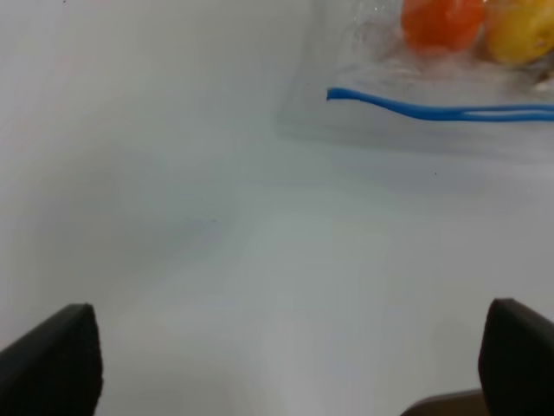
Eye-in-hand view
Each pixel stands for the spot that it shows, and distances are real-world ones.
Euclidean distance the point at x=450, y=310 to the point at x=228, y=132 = 10.5 inches
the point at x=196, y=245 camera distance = 17.8 inches
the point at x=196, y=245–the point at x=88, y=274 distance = 3.6 inches
